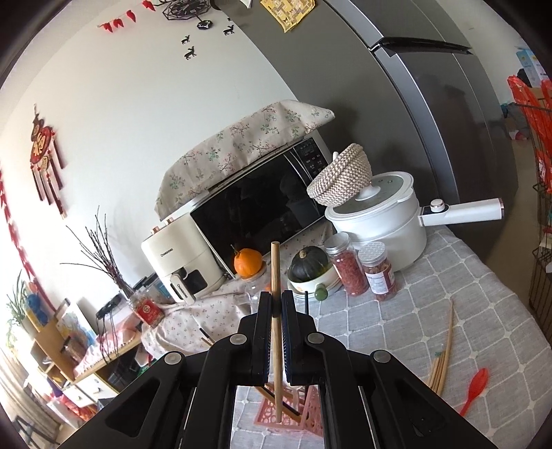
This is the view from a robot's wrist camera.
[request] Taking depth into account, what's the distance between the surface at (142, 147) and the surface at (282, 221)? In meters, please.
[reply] 0.747 meters
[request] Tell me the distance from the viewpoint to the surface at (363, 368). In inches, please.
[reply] 2.5 inches
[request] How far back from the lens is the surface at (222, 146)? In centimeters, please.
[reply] 54.1 centimeters
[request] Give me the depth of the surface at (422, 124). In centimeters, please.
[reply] 37.9 centimeters
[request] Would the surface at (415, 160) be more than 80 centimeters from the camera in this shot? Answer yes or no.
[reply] No
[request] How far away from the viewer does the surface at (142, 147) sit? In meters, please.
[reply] 0.766 meters
